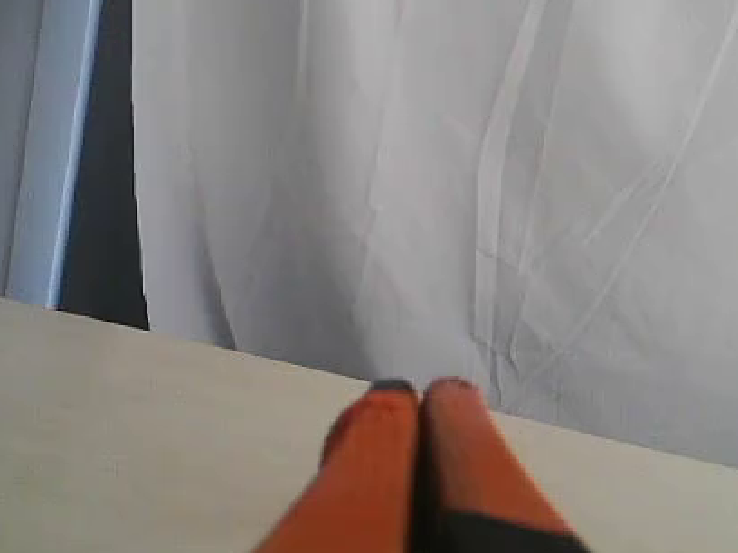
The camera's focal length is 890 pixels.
In this image, which is closer: point (67, 364) or point (293, 253)?
Options: point (67, 364) | point (293, 253)
Answer: point (67, 364)
Check whether the distance from the camera to point (704, 114) is below 1400 mm.
Options: Yes | No
Answer: Yes
How distant is point (293, 253) from point (199, 440)?
Options: 1095 mm | 241 mm | 514 mm
Answer: 241 mm
what depth is point (360, 197) at
Options: 2605 mm | 1385 mm | 737 mm
Answer: 737 mm
Judging by depth only, is point (100, 331) nearer to the viewer than point (431, 412)?
Options: Yes | No
Answer: No
Estimate, in the real 3D scene, the distance from point (704, 114) to point (360, 197).
Options: 295 mm | 135 mm | 62 mm
Answer: 295 mm
depth of point (199, 440)
Options: 138 mm | 567 mm | 68 mm | 279 mm
Answer: 567 mm
